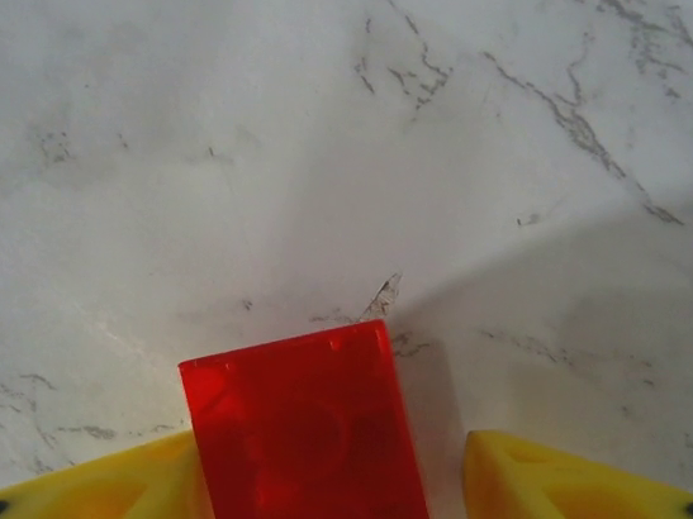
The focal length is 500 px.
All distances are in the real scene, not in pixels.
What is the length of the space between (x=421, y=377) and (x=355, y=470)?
2.6 centimetres

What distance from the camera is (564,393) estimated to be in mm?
94

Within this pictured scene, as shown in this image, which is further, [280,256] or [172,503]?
[280,256]

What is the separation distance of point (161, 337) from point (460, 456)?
63 mm

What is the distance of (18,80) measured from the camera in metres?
0.099

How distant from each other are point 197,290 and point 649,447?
9.1 centimetres

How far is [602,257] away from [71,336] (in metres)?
0.105

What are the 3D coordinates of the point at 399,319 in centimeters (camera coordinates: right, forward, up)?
(1.0, 9.5, -1.1)

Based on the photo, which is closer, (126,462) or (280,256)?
(126,462)

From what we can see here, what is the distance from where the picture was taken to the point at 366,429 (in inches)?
2.94

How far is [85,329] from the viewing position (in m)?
0.100

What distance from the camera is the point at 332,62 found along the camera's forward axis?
0.094m

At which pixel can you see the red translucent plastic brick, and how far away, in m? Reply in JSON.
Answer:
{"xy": [307, 448], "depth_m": 0.074}

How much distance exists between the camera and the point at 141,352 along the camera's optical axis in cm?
9.9

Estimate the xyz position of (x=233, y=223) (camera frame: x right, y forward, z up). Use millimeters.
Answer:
(-22, 97, 7)

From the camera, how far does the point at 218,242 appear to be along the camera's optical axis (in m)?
0.097

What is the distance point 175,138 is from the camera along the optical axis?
9.7 cm

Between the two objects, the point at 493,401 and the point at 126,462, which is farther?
the point at 493,401
